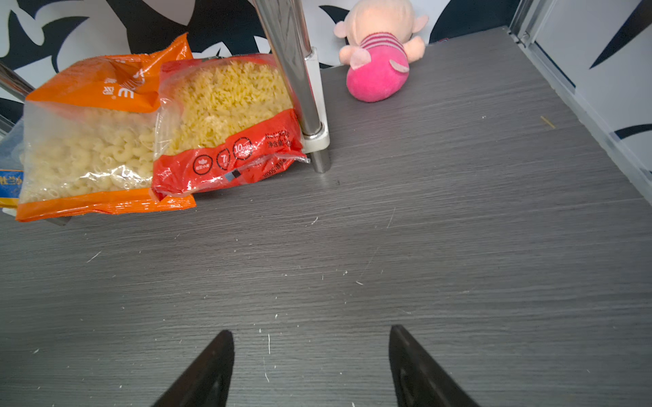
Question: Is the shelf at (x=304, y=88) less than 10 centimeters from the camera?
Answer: No

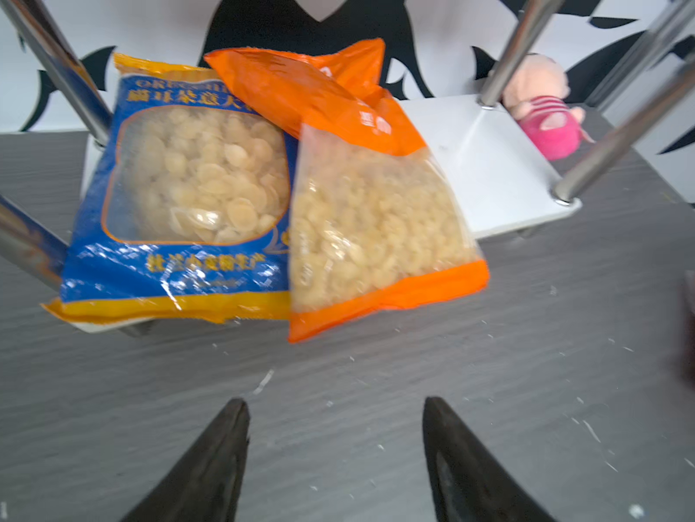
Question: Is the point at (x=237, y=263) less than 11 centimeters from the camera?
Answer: No

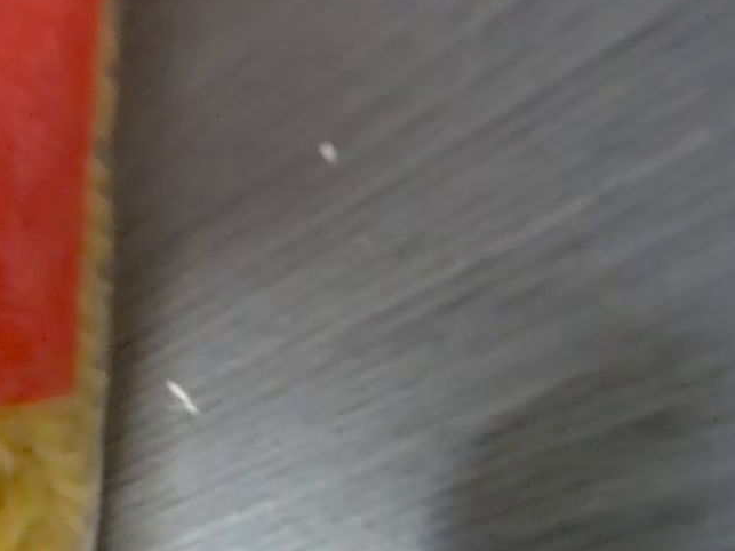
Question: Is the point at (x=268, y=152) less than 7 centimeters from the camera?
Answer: No

